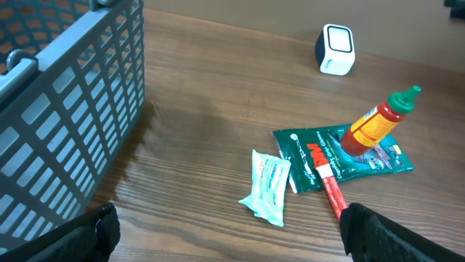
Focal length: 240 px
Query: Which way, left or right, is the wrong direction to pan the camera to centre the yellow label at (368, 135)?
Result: left
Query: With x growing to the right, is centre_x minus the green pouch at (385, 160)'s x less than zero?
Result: yes
